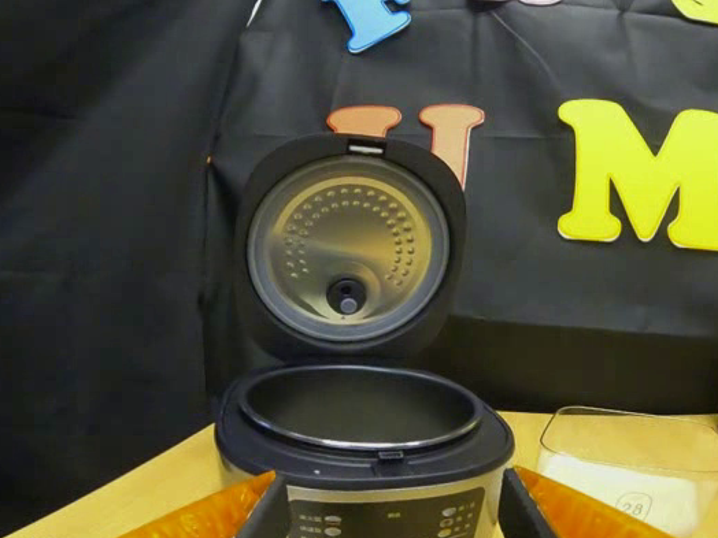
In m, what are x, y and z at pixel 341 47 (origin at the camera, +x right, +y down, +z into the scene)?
(-0.053, -0.583, 0.886)

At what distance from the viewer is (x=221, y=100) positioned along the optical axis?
0.91 metres

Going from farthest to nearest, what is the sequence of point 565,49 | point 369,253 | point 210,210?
1. point 210,210
2. point 565,49
3. point 369,253

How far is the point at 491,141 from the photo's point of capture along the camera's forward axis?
2.412 ft

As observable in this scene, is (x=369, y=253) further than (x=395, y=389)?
Yes

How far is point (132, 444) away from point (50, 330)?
319 millimetres

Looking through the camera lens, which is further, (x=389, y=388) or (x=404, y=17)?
(x=404, y=17)

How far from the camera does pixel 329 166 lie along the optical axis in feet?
1.20

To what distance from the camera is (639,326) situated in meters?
0.61

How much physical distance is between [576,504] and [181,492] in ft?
1.26

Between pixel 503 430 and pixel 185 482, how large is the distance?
1.053 ft

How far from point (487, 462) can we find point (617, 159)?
0.64 m

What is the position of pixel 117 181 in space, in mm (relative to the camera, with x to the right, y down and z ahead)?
(-496, -208, 776)

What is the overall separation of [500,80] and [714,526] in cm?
86.7

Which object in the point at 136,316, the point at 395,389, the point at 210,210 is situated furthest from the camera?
the point at 210,210

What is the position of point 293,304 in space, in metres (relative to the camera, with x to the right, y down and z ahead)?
(-0.061, 0.037, 0.403)

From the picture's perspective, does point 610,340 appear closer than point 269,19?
Yes

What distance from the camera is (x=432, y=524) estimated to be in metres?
0.20

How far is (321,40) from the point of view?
0.91 m

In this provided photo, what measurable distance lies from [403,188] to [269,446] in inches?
10.54

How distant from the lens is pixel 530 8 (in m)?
0.70

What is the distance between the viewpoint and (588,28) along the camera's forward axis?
0.65 metres

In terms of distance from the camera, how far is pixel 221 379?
864mm
